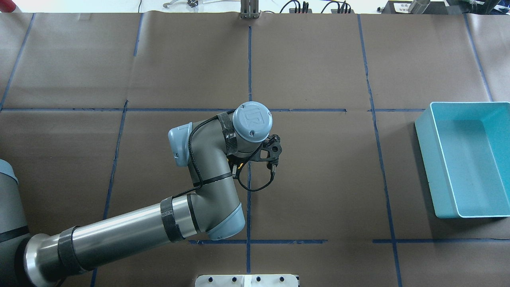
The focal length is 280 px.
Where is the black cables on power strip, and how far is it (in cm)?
(346, 8), 113.2 cm
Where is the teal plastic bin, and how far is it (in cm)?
(465, 146), 85.5 cm
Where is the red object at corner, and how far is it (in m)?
(6, 6), 1.141 m
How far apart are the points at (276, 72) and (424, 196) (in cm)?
59.1
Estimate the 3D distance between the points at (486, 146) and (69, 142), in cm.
128.0
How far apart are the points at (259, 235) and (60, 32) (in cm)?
99.1
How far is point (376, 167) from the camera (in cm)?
83.3
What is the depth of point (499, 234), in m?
0.768
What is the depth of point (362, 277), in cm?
73.1
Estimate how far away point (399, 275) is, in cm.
73.3
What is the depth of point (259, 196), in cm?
79.8
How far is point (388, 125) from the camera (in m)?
0.888
